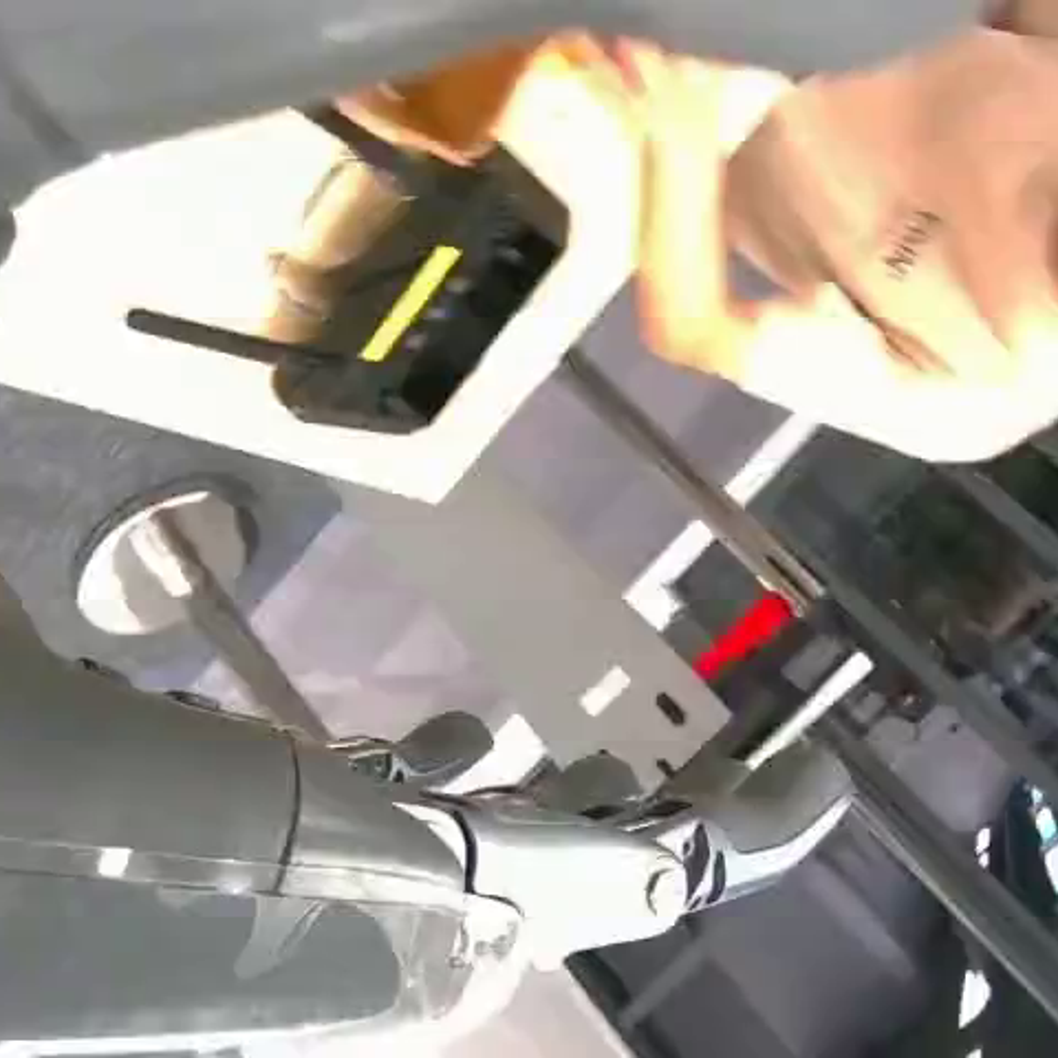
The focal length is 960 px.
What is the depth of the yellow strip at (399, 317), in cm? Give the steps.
Actual span ~ 7.6 cm
Endpoints: (368, 361), (452, 247)
Apparent span = sqrt((452 - 368)**2 + (361 - 247)**2) = 142 px
Depth = focal length * actual span / apparent span = 960 * 7.6 / 142 = 51.4 cm
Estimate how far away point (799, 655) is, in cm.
117.4
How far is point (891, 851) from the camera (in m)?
3.376
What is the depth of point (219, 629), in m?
1.667
